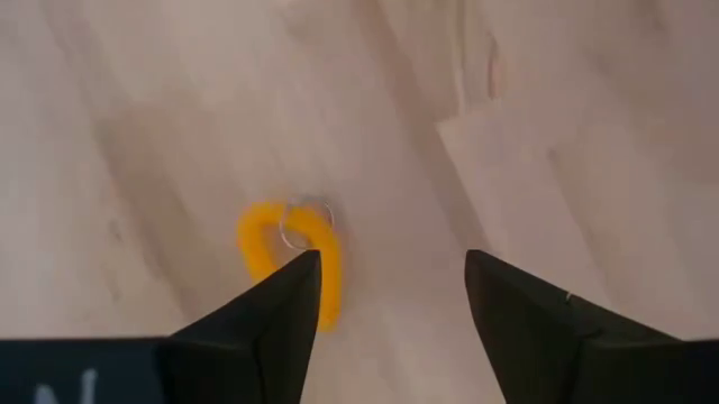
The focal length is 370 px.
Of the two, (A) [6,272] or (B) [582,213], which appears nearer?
(A) [6,272]

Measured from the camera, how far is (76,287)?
149mm

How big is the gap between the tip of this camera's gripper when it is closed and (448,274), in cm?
6.9

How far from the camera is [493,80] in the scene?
6.93 inches

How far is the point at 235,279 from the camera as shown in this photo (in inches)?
6.20

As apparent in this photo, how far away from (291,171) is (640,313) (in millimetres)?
188

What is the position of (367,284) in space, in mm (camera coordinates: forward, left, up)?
(165, -2, -36)

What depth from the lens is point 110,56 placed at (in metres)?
0.154

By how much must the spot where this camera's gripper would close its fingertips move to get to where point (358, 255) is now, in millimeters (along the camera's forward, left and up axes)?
(55, 12, -4)

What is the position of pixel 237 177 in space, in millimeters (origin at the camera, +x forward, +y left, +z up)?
(159, 55, 12)

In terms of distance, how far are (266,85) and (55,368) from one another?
5.75 inches

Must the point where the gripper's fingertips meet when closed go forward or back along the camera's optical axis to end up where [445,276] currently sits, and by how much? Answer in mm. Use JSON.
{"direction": "forward", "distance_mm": 60}

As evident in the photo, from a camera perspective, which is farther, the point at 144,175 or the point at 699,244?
the point at 699,244

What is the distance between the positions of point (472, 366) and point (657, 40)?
19.3 cm

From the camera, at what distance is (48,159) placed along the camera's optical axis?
150mm

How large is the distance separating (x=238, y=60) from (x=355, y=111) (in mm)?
57

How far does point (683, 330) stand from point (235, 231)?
0.749 feet

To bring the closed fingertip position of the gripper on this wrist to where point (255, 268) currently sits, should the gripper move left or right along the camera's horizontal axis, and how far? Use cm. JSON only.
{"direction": "left", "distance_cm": 5.6}

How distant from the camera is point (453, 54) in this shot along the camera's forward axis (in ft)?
0.571

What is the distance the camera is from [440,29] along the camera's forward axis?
17.4cm

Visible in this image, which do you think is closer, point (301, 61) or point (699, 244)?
point (301, 61)

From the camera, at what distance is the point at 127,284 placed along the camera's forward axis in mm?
152

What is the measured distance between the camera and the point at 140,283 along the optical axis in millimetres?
153

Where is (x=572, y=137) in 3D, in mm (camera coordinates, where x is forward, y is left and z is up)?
(180, -105, 34)

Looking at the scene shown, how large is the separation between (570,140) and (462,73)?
6.4 cm
